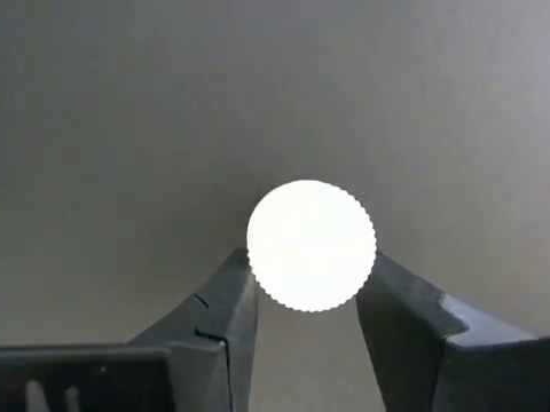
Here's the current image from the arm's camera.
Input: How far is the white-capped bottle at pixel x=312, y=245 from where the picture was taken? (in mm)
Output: The camera is 89 millimeters from the white-capped bottle at pixel x=312, y=245.
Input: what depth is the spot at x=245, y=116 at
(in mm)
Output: Depth: 147 millimeters.
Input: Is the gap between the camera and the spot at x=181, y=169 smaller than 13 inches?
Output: yes
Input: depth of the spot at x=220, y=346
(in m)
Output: 0.060 meters, roughly.
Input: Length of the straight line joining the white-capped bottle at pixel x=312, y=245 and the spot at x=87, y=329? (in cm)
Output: Best guess: 10.8 centimeters.
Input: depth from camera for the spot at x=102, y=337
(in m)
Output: Around 0.147 meters.
